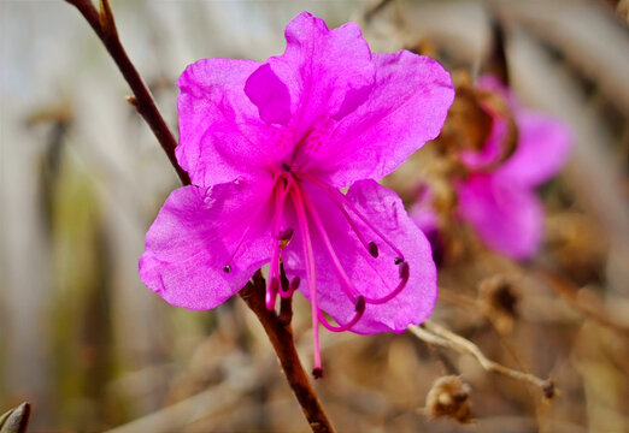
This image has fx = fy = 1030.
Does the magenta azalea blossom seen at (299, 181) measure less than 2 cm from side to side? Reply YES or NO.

NO.

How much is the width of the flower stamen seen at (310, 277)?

0.1 cm.

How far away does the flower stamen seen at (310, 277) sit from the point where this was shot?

13.0 cm.

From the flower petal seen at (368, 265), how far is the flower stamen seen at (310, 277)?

1.1 cm.

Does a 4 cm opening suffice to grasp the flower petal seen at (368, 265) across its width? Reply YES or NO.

YES.

